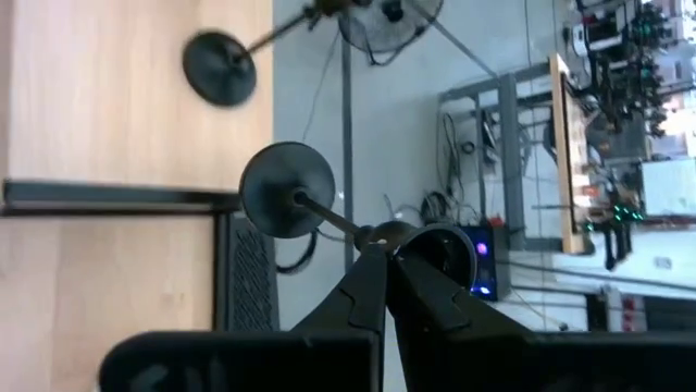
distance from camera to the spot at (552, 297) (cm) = 293
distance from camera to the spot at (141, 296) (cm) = 40
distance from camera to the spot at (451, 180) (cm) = 274
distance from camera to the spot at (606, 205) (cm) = 237
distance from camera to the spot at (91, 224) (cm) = 37
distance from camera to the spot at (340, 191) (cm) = 183
